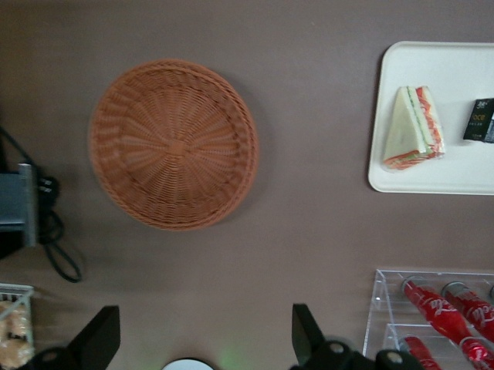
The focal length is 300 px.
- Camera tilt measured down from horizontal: 77 degrees
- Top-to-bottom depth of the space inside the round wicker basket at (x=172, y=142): 4.0 centimeters
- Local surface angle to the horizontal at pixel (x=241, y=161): 47 degrees
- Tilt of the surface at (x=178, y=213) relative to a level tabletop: 36 degrees
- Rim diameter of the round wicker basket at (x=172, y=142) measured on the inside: 27.2 centimeters
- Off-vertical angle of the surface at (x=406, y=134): 4 degrees
